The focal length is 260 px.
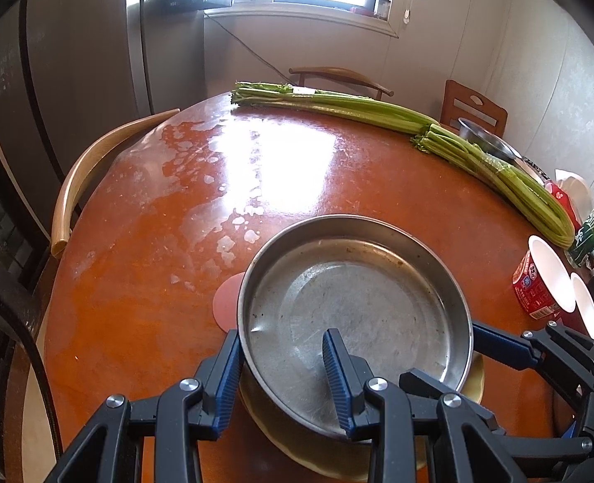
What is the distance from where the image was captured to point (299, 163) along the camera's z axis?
0.999 feet

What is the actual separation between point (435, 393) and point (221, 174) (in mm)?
275

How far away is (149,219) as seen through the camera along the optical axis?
215 millimetres

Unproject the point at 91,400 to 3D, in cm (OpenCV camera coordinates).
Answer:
(-13.9, 10.2, 10.3)

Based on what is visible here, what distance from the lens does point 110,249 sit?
18.6 cm

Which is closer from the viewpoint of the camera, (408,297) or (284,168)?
(408,297)

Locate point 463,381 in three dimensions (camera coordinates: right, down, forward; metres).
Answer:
(0.091, 0.071, 0.099)

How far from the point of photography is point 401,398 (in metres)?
0.064

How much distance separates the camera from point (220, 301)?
0.171 meters

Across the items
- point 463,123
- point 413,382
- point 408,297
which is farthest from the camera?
point 463,123

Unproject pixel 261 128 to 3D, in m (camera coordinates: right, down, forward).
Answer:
(-0.053, -0.178, 0.367)

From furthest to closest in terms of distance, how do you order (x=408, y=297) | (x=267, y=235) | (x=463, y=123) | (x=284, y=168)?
(x=463, y=123), (x=284, y=168), (x=267, y=235), (x=408, y=297)

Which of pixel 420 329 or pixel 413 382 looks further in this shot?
pixel 420 329

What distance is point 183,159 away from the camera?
0.288 metres

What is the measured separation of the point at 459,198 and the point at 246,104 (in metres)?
0.398

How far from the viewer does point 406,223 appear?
25.6 cm

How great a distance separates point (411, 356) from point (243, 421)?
107mm

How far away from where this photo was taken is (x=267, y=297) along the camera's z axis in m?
0.140

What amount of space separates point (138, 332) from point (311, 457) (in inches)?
5.43

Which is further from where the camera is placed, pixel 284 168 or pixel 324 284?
pixel 284 168

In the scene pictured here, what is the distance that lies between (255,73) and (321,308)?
1271mm

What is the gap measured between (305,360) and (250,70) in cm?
130.4

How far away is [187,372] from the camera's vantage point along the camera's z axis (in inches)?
5.27
